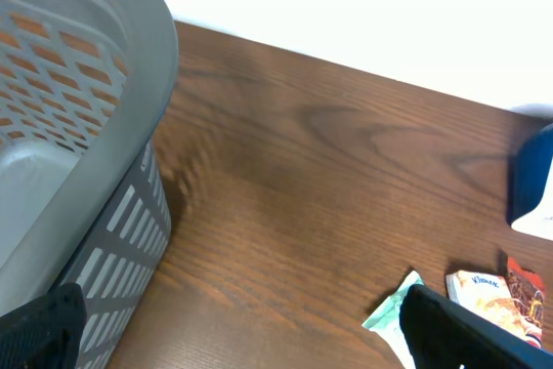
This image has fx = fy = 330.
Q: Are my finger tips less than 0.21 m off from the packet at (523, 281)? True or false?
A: False.
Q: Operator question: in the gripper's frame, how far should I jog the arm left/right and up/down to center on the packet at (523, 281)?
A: Right by 0.300 m and down by 0.172 m.
